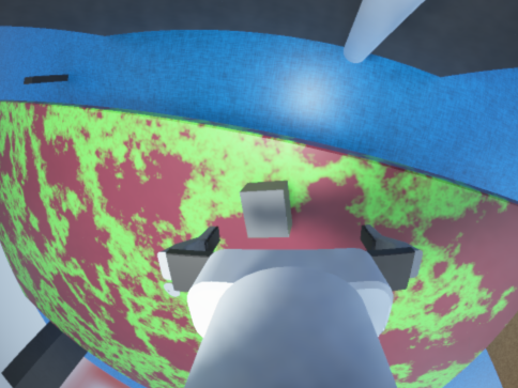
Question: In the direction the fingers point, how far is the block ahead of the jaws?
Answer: 70 mm.

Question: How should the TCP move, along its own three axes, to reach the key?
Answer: 182 mm left / 160 mm down / 137 mm forward.

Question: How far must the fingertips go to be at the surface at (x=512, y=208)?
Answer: 282 mm.

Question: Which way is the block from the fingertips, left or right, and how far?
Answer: 21 mm left.

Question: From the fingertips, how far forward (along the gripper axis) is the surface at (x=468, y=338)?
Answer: 86 mm.

